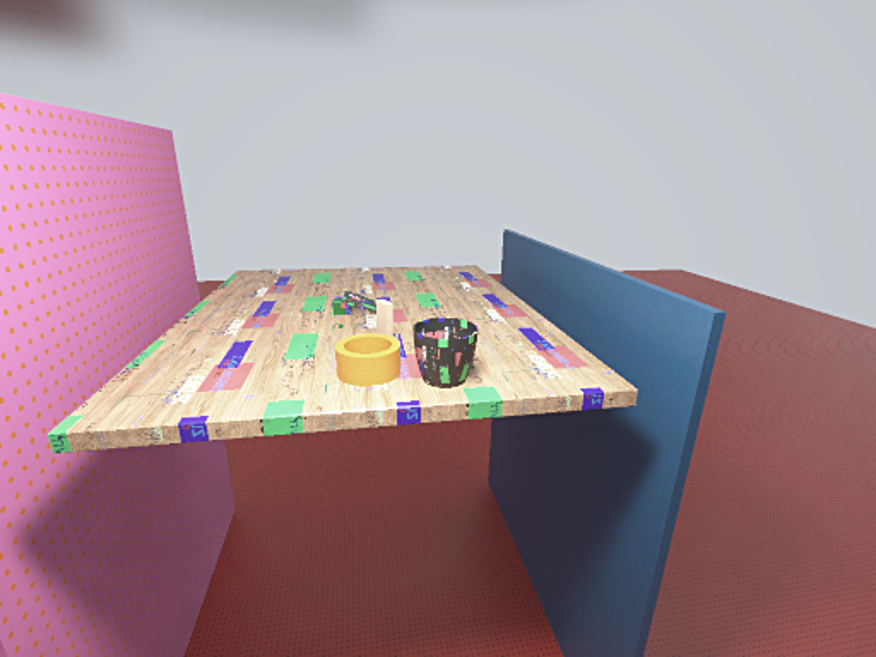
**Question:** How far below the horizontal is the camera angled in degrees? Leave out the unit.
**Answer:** 19

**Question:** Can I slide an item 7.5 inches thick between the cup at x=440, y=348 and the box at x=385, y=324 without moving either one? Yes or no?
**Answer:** No.

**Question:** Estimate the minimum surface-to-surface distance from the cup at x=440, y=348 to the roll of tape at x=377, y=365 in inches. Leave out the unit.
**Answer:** 1.0

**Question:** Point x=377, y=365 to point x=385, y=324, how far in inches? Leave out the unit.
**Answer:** 5.7

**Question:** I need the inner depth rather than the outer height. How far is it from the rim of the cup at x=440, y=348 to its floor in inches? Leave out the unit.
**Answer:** 3.1

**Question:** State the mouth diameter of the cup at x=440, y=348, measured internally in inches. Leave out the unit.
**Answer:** 3.8

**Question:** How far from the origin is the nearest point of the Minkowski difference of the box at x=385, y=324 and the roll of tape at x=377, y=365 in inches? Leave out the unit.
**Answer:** 1.8

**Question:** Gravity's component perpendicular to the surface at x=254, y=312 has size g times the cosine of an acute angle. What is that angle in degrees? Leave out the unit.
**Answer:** 0

